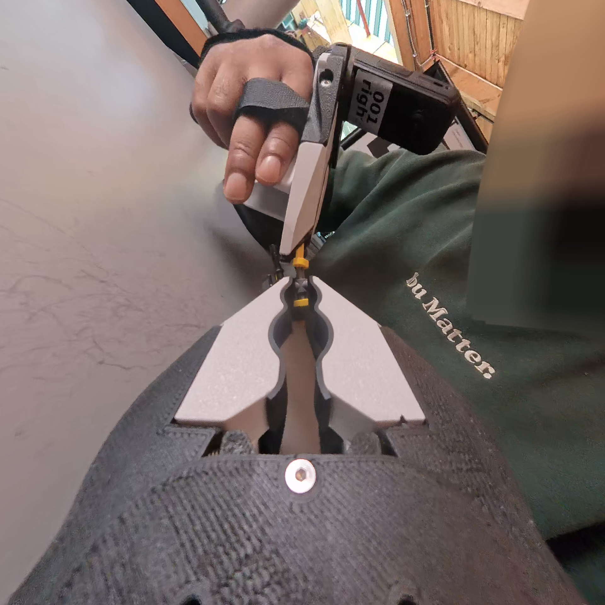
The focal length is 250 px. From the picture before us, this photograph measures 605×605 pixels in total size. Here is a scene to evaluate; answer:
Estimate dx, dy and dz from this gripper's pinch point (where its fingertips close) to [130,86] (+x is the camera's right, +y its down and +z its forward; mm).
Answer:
(-177, -209, 110)

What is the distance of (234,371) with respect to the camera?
7.7cm

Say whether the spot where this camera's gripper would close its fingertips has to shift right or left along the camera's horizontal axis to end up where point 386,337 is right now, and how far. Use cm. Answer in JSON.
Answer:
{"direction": "right", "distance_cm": 3.0}

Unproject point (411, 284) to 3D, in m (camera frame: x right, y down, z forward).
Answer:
(0.124, -0.021, 0.291)

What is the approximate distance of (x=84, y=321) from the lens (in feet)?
0.369

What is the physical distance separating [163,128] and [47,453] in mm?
310

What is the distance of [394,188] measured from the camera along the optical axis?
350 mm

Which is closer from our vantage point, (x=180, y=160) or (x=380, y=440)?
(x=380, y=440)

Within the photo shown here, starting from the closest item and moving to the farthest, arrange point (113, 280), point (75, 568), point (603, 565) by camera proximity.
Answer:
point (75, 568)
point (113, 280)
point (603, 565)

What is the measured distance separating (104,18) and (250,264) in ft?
1.102

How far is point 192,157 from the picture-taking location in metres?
0.297

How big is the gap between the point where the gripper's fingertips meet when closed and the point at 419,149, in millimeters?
158

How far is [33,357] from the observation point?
92 millimetres

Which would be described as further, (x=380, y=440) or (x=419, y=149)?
(x=419, y=149)

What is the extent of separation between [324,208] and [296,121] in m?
0.272

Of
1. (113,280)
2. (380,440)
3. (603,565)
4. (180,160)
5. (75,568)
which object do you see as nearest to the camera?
(75,568)

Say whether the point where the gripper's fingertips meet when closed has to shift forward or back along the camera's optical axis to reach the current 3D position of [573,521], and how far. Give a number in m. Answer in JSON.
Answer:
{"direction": "forward", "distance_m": 0.025}

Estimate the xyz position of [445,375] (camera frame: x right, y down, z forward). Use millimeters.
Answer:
(136, 69, 242)

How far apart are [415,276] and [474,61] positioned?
533.0 cm

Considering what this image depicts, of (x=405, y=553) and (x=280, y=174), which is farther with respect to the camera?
(x=280, y=174)

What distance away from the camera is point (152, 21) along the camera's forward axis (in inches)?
16.85

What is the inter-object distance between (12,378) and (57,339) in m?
0.019

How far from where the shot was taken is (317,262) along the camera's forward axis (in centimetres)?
37.0

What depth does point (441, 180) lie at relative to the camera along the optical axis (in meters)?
0.325

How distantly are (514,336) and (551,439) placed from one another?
8.3 cm

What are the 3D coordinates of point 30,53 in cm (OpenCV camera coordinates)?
(-18.1, -16.6, 16.9)

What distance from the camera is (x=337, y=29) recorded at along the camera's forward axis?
4.685 m
